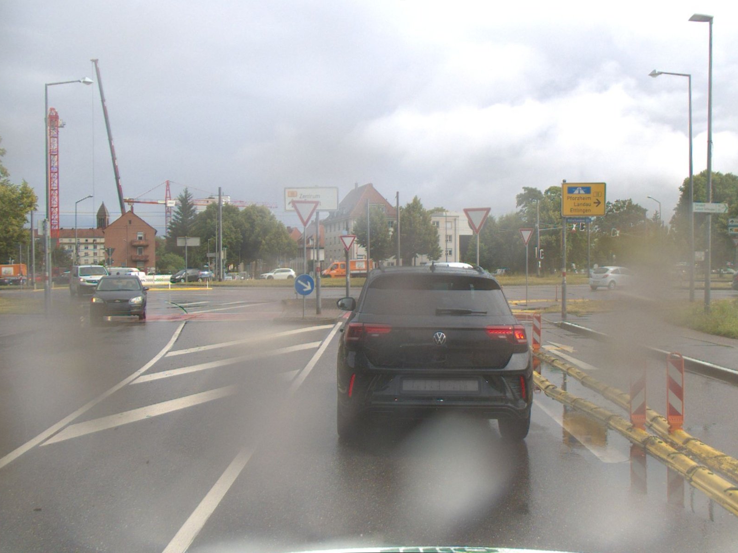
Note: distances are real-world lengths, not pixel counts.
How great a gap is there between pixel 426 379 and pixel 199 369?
6.55 m

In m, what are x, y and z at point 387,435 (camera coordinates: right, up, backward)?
(0.15, -1.24, -6.13)

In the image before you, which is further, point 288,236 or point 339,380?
point 288,236

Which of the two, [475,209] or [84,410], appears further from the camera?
[475,209]

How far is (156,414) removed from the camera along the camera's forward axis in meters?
8.11

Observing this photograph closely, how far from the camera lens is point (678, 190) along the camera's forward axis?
2420cm

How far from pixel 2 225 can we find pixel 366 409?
1437 inches

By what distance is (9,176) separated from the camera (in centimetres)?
3763

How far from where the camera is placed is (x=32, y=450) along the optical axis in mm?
6753

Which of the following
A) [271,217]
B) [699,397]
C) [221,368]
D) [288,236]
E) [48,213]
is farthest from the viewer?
[48,213]

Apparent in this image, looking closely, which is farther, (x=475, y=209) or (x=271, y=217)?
(x=271, y=217)

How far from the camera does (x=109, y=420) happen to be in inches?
312

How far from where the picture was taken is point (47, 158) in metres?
33.6

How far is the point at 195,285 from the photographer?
2367 inches

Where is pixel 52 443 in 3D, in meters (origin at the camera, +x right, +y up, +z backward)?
(-2.89, -1.45, -6.94)

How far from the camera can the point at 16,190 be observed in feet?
123

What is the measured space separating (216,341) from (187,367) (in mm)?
4577

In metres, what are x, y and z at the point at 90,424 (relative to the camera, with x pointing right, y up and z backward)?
(-2.86, -1.45, -7.79)

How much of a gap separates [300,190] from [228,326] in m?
6.11

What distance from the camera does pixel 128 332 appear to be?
25673 millimetres

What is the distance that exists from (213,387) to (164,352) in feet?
17.2

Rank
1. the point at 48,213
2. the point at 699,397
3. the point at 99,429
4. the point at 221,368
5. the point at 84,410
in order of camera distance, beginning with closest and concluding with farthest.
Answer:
the point at 699,397 < the point at 99,429 < the point at 84,410 < the point at 221,368 < the point at 48,213

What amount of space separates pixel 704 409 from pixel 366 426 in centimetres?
326
